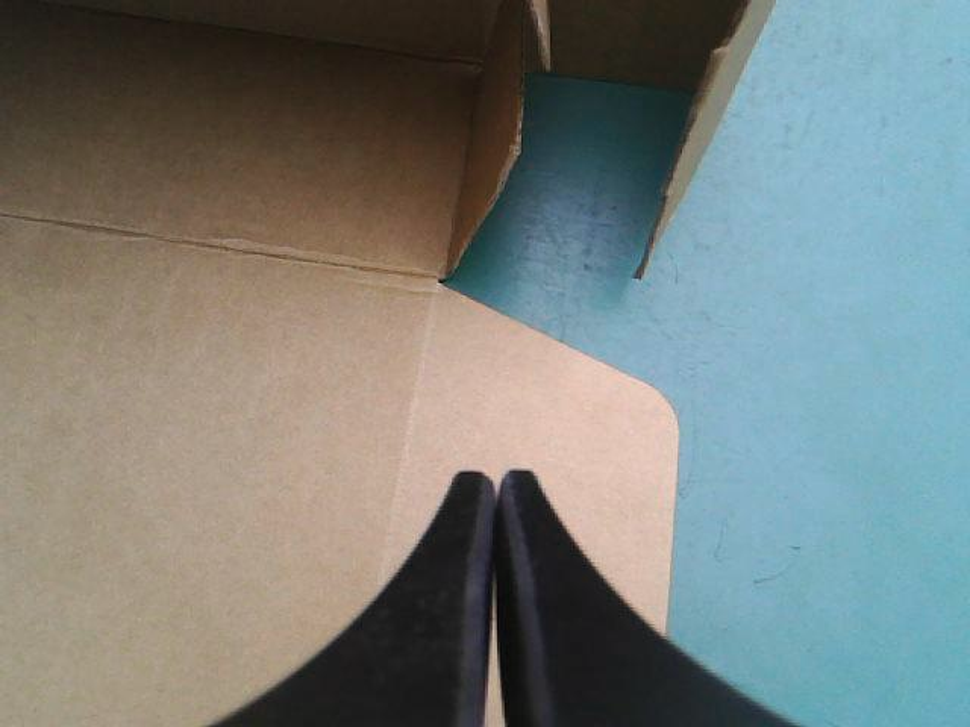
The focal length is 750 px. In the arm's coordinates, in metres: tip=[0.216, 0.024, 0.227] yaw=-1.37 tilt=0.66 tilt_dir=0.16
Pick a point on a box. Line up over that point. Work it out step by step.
Box: pixel (250, 390)
Spot straight below the gripper: (472, 540)
Error right in the picture ≈ -0.082 m
Error up in the picture ≈ 0.052 m
Picture right, in the arm's axes = (cos(yaw), sin(yaw)) = (cos(-1.37), sin(-1.37)) = (0.199, -0.980)
Picture up, in the arm's axes = (-sin(yaw), cos(yaw)) = (0.980, 0.199)
Move = error right × picture right + error up × picture up = -0.082 × (0.199, -0.980) + 0.052 × (0.980, 0.199) = (0.035, 0.091) m
Target = tip + move = (0.216, 0.024) + (0.035, 0.091) = (0.251, 0.115) m
Length of the move = √(0.035² + 0.091²) = 0.097 m
Lined up before the move (within 0.02 m)? 0.097 ≥ 0.02, so no
